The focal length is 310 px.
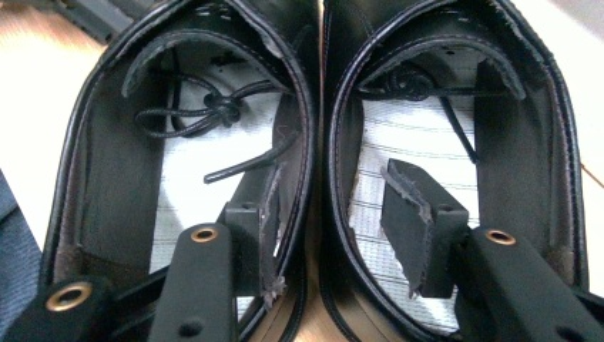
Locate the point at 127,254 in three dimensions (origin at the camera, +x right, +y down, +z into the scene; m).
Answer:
(-0.079, 0.038, 0.140)

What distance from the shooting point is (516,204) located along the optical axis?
13.9cm

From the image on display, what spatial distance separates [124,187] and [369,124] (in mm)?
136

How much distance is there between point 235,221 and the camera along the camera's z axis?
71 mm

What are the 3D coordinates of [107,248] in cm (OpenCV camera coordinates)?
(-7.9, 3.2, 12.6)

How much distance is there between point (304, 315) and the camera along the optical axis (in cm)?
15.6

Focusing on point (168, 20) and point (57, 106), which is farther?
point (57, 106)

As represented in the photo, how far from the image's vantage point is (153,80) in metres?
0.17

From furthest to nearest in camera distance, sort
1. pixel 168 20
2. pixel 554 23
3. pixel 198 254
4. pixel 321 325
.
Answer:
pixel 554 23 > pixel 321 325 > pixel 168 20 > pixel 198 254

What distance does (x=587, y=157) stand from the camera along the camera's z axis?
7.40 inches

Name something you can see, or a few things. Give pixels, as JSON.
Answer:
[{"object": "loose lace", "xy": [207, 113]}]

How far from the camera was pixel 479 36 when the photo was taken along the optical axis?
4.47 inches

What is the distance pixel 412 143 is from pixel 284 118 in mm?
78

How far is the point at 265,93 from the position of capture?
18.6 centimetres

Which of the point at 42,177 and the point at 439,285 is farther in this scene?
the point at 42,177

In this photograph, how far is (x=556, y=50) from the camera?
0.21 m

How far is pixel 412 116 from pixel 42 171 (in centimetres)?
22.2

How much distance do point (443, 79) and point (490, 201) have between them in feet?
0.24
